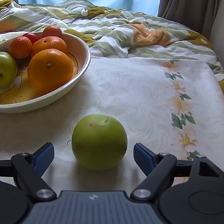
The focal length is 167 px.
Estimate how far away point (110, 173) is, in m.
0.15
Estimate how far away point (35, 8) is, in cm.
80.8
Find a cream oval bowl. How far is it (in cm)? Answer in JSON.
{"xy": [84, 65], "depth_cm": 21.2}
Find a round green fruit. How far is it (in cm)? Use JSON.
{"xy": [99, 142], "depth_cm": 13.1}
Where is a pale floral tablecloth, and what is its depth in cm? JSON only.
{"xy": [135, 85], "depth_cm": 23.9}
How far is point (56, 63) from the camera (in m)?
0.18
